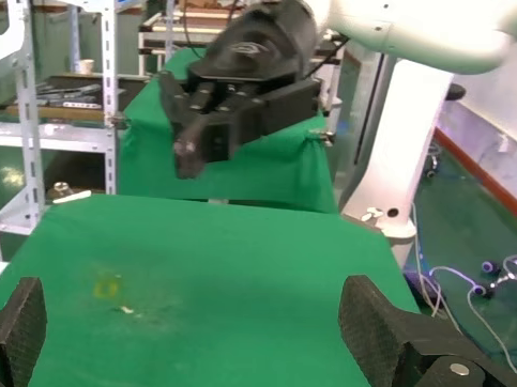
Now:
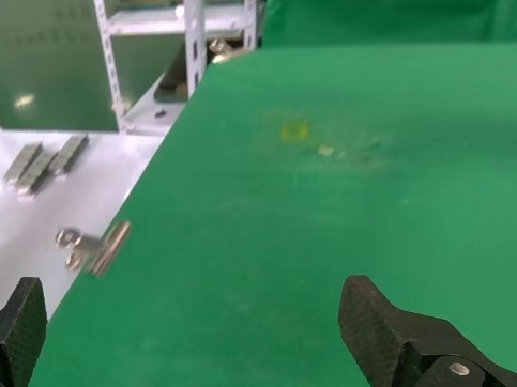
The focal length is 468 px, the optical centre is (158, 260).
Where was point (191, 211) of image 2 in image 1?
hidden
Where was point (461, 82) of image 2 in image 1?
[246, 248]
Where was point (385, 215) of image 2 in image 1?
[161, 380]
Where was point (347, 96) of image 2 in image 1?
[156, 255]
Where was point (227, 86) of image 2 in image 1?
[59, 233]
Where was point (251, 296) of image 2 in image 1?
out of view
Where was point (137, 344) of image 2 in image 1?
out of view
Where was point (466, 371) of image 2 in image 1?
on the gripper
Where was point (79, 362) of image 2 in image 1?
out of view
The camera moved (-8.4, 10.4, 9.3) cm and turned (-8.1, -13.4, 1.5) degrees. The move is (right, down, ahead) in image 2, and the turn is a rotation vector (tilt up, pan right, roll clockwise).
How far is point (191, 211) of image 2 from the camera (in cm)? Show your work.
Same point in image 1: hidden, so can't triangulate
Estimated depth ~ 48.4 cm
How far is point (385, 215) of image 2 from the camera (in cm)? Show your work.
Same point in image 1: (161, 380)
Lens distortion: small
With the camera's turn undone = (161, 380) rotated by (8.1, 13.4, -1.5) degrees = (274, 312)
Shift in x = 274 - 385 = -111 px
Pixels from centre = 274 - 158 = 116 px
Depth = (focal length * move right - pixels from centre * move ahead) / shift = (468 * (-8.4) - 116 * 9.3) / (-111) = (-3931.2 - 1078.8) / (-111) = -5010 / (-111) = 45.1 cm
